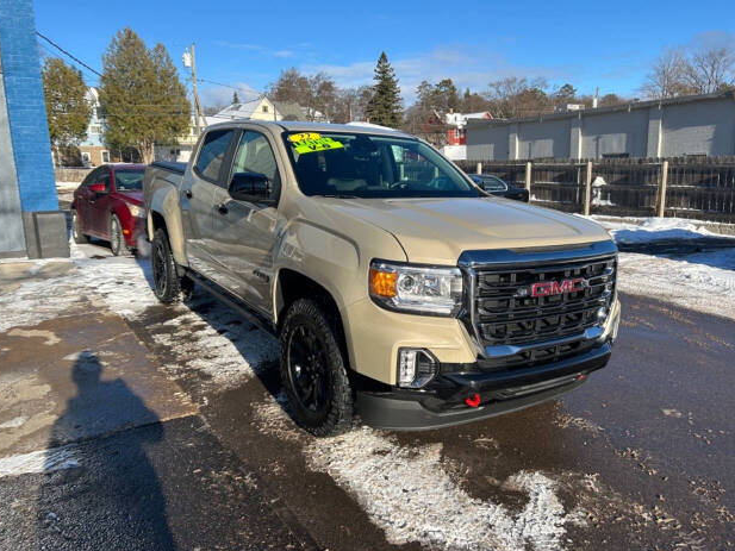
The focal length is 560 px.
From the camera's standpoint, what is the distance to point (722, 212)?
1434cm

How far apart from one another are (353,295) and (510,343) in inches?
33.4

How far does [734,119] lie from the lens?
859 inches

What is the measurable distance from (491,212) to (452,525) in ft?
5.93

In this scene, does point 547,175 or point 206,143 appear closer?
point 206,143

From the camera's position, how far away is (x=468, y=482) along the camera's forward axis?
304 centimetres

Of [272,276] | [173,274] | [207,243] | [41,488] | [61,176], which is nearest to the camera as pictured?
[41,488]

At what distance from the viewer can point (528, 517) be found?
2.75 meters

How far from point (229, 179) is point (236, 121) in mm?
644

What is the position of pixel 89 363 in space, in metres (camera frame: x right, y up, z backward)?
(-2.38, -0.76, -4.78)

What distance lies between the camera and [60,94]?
45360 millimetres

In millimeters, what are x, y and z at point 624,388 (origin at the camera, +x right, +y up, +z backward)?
(1958, -861, -4276)

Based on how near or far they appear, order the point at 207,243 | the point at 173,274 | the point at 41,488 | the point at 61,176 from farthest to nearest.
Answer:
the point at 61,176 → the point at 173,274 → the point at 207,243 → the point at 41,488

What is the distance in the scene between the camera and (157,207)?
6.36 meters

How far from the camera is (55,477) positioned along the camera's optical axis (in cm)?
305

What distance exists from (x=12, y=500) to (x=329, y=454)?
5.43 ft

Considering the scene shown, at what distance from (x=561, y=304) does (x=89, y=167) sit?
65886mm

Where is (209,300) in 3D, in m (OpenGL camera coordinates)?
(-1.96, -0.31, -6.92)

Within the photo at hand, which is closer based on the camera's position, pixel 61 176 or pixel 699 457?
pixel 699 457

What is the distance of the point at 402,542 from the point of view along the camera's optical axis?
8.38 feet

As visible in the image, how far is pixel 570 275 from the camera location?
304cm

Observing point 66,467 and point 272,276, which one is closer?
point 66,467

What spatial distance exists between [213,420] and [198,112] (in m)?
41.5
